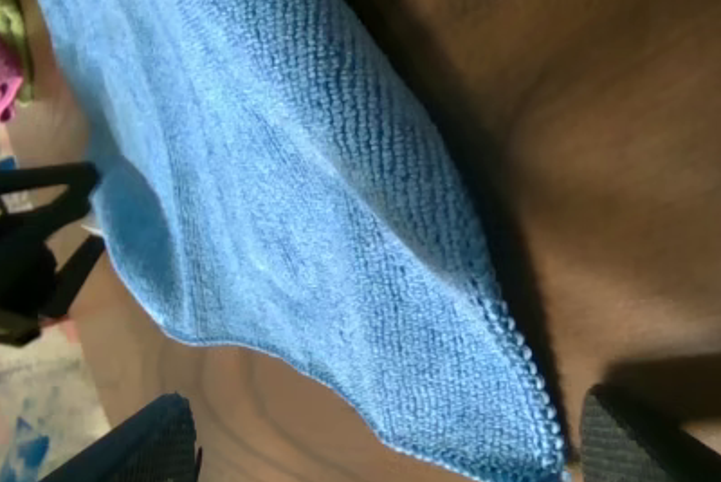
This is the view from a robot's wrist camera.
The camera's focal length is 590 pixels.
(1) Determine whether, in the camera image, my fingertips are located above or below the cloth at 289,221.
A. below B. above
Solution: A. below
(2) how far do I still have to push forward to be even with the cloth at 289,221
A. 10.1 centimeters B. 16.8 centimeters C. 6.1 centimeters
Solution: C. 6.1 centimeters
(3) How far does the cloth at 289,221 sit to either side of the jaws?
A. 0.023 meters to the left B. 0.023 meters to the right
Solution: A. 0.023 meters to the left
